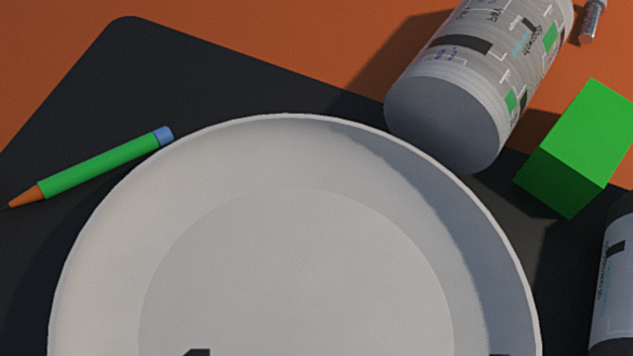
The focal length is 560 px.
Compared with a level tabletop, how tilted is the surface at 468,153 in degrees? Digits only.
90
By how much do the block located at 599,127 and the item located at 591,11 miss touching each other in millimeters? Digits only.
72
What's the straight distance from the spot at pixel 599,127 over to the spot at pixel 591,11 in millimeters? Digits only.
139
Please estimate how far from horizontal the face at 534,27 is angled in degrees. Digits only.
25
